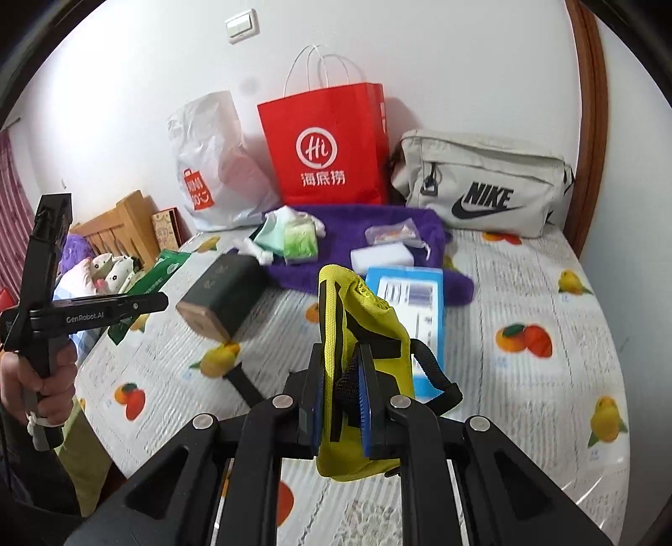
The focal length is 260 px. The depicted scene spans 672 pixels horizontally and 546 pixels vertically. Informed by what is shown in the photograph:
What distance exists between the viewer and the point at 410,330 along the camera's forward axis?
0.753 feet

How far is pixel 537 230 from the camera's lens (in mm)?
391

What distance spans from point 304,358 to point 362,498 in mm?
170

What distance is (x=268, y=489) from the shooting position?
44 millimetres

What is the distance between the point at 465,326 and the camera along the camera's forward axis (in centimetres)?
28.9

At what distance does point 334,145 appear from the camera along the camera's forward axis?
1.421 ft

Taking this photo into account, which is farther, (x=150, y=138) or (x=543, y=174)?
(x=150, y=138)

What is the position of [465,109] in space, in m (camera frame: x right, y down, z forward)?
(0.261, -0.371, 0.407)

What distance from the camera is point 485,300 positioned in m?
0.314

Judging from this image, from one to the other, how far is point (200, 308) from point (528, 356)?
0.403 m

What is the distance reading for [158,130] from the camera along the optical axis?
60.0 cm

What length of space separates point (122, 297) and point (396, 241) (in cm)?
35.4

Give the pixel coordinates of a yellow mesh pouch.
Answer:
(360, 336)

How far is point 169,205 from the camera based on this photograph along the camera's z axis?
816mm

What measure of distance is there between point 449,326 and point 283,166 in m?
0.443

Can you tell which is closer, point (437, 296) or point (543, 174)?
point (437, 296)

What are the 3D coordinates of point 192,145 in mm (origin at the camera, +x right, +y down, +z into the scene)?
(-312, -294, 418)

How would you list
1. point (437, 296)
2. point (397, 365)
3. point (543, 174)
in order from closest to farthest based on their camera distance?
1. point (397, 365)
2. point (437, 296)
3. point (543, 174)
